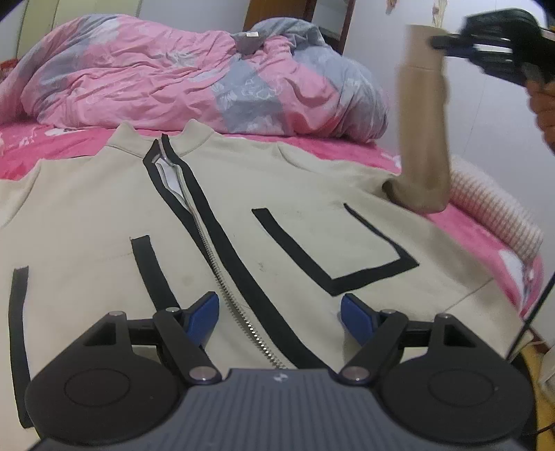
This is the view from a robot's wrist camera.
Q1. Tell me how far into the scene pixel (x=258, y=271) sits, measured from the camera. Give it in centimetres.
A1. 17.7 cm

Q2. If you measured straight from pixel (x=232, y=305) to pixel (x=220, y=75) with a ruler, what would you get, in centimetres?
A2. 66.7 cm

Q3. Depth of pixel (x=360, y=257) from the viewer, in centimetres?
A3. 21.7 cm

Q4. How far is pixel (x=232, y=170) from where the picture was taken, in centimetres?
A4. 33.7 cm

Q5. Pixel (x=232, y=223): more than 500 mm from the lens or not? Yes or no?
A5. no

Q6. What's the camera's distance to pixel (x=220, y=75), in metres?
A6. 0.593 m

